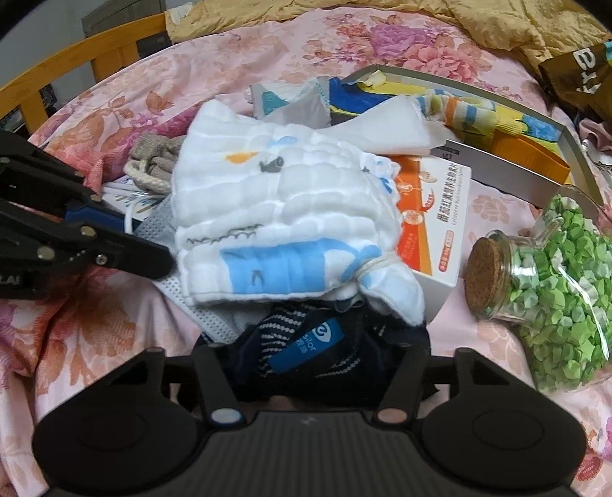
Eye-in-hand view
sensor-to-white quilted cloth at (275, 214) distance (centimetres)	12.4
the white quilted cloth at (275, 214)–the point at (490, 419) distance (centimetres)	11.1
lens-to-grey face mask at (168, 225) distance (centimetres)	13.7
the point at (459, 43)/the point at (215, 137) closer to camera	point at (215, 137)
farther one between the navy striped socks at (306, 340) and the point at (490, 419)	navy striped socks at (306, 340)
camera depth of the point at (307, 173) (centimetres)	12.6
